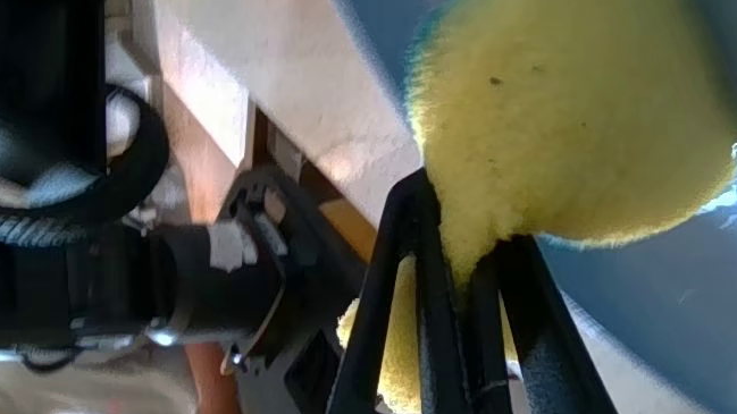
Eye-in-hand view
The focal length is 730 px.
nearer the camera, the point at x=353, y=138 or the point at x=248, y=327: the point at x=353, y=138
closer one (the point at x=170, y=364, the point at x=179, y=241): the point at x=179, y=241
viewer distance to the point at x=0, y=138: 147mm
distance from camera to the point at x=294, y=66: 474mm
